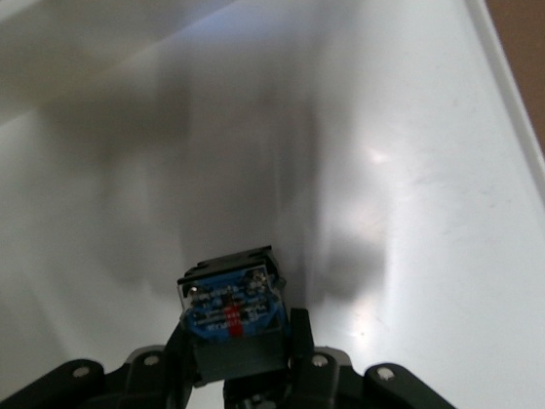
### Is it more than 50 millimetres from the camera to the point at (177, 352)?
yes

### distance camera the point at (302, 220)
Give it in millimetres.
approx. 159 millimetres

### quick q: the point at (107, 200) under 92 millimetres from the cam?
no

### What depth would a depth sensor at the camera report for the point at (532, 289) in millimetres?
approx. 156 millimetres

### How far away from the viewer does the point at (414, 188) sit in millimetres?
approx. 154 millimetres

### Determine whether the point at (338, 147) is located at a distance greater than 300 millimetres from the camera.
no

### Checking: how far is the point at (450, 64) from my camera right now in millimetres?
approx. 145 millimetres

